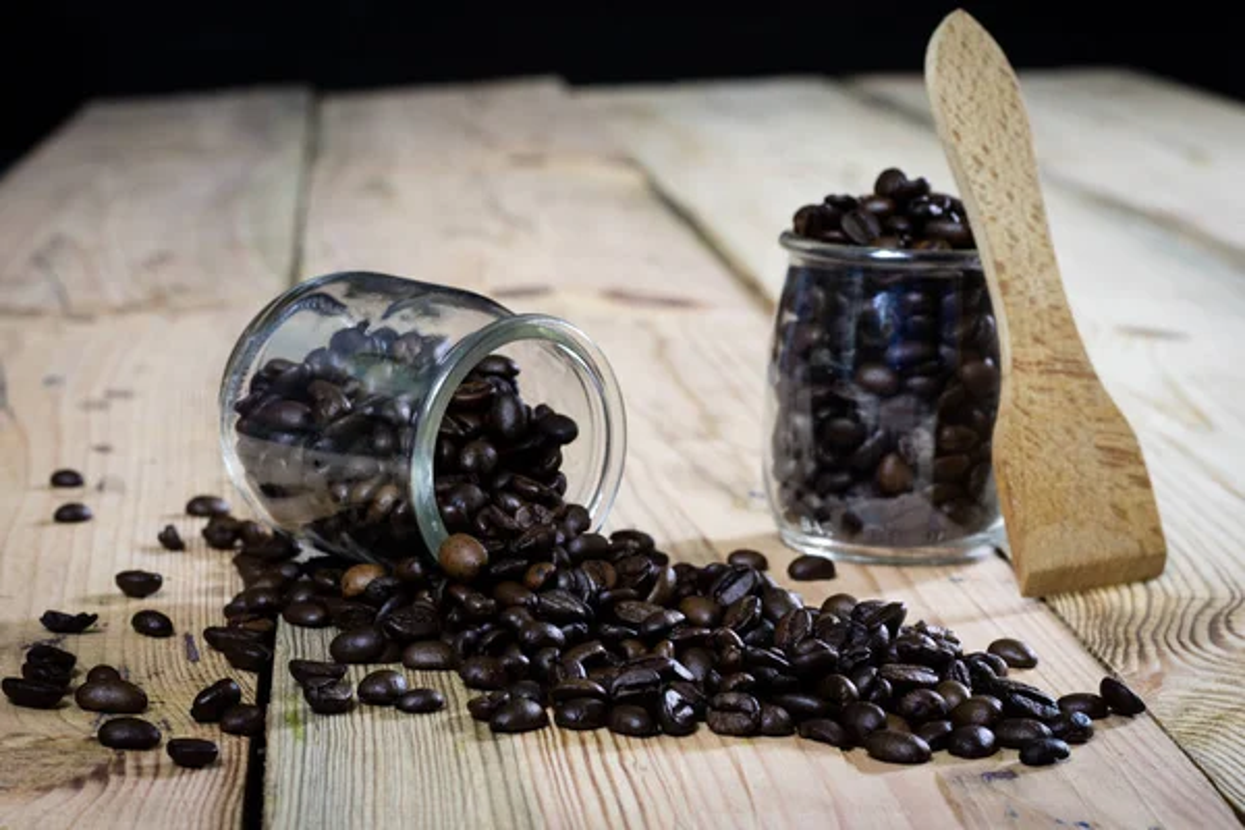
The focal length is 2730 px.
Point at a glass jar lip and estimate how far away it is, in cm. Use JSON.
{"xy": [467, 362], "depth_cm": 64.7}
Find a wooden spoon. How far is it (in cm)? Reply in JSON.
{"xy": [1038, 343], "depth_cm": 69.9}
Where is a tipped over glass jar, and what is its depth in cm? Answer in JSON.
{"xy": [420, 418], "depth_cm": 64.6}
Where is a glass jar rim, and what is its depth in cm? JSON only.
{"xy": [876, 254], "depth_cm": 69.3}
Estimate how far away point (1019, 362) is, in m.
0.695
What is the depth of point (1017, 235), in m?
0.695
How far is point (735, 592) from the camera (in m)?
0.660
